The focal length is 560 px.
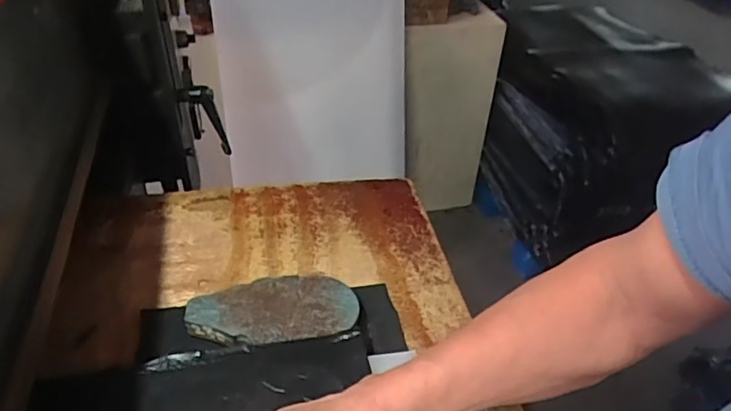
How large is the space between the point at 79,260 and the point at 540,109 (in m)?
1.319

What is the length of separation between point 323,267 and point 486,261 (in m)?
1.489

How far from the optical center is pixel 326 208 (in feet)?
2.218

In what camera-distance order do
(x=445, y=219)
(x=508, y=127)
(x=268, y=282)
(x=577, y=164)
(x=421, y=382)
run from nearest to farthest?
(x=421, y=382) < (x=268, y=282) < (x=577, y=164) < (x=508, y=127) < (x=445, y=219)

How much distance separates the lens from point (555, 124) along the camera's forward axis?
5.102 ft

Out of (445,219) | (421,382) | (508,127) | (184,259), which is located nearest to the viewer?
(421,382)

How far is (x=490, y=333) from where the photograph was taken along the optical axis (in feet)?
1.350

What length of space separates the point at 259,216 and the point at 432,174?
4.594 ft

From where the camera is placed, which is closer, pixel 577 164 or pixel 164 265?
pixel 164 265

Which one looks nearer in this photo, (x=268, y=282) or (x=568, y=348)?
(x=568, y=348)

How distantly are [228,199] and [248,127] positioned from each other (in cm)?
97.7

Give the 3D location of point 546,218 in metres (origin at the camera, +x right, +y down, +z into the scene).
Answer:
(0.523, 0.039, 1.629)

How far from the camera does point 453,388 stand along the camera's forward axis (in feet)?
1.280

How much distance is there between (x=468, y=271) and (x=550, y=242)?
438mm

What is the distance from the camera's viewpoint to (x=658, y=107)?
5.221ft

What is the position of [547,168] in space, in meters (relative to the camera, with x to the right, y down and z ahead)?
(0.507, -0.104, 1.567)

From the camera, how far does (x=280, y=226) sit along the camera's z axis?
64.7 centimetres

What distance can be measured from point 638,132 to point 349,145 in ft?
2.719

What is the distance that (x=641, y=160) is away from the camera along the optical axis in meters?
1.500

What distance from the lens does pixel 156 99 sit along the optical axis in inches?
29.94

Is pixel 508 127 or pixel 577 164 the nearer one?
pixel 577 164

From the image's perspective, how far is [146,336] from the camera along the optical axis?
0.531 metres

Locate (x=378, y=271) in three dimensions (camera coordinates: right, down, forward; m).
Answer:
(0.014, 0.070, 0.602)
